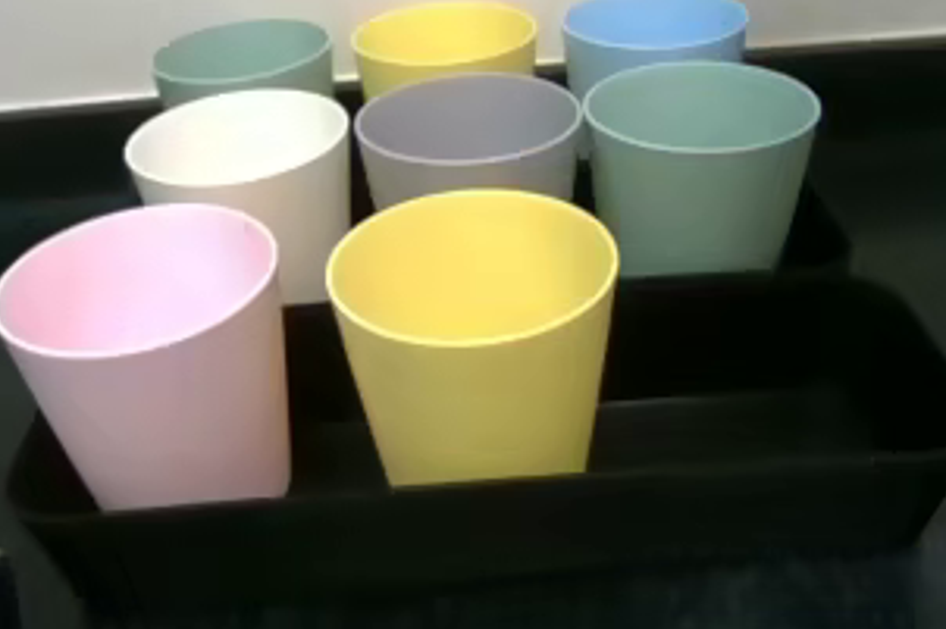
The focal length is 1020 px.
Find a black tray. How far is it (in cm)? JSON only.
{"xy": [787, 424], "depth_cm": 32.5}
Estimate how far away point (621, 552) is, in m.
0.271
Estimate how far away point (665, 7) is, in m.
0.434
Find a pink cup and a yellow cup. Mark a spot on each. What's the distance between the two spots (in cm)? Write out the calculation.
Pink cup: at (139, 298), depth ≈ 28.0 cm
Yellow cup: at (474, 273), depth ≈ 28.5 cm
Offset across the image ≈ 9.3 cm
Depth offset = 28.5 - 28.0 = 0.5 cm
Straight-line distance = sqrt(offset across the image^2 + depth offset^2) = sqrt(9.3^2 + 0.5^2) = 9.3 cm
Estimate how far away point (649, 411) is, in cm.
33.6
